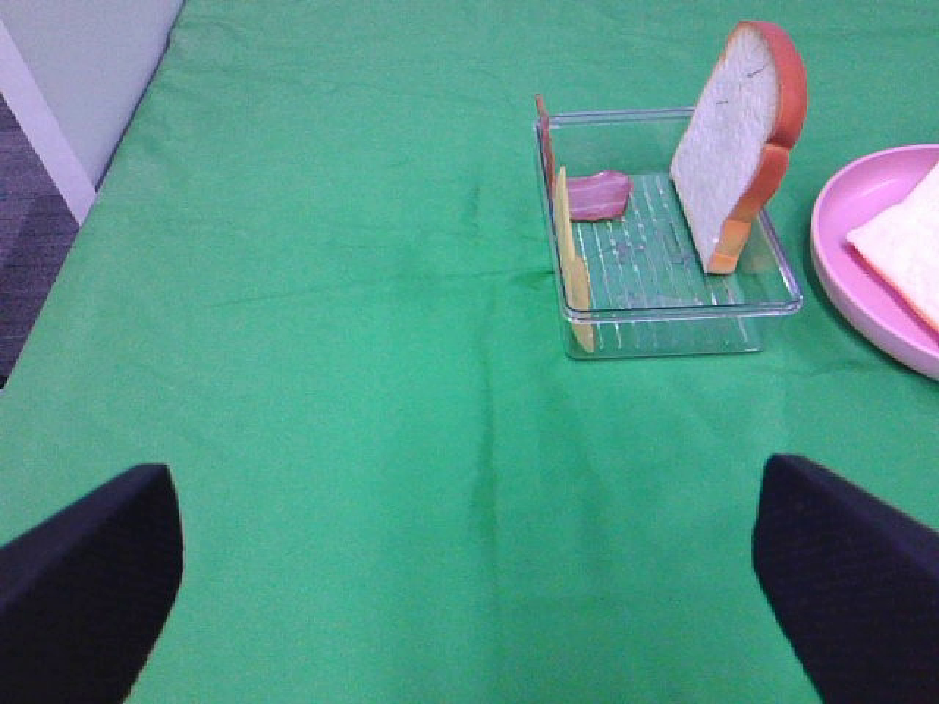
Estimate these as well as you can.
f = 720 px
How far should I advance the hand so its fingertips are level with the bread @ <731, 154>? 34.9cm
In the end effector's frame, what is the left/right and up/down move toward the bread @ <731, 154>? 16.7cm right / 0.9cm up
